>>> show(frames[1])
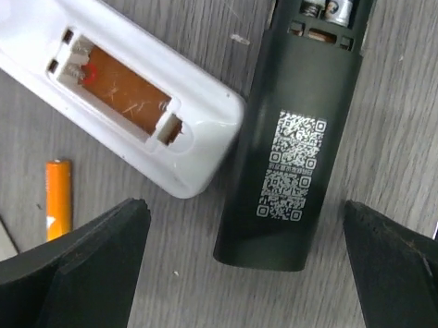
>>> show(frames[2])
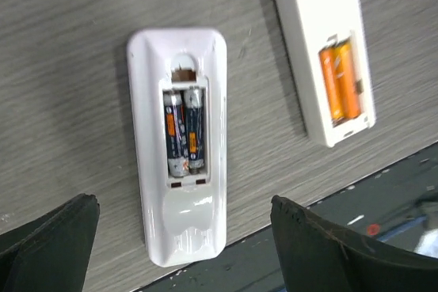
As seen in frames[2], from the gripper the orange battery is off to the right.
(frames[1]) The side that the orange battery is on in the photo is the left.
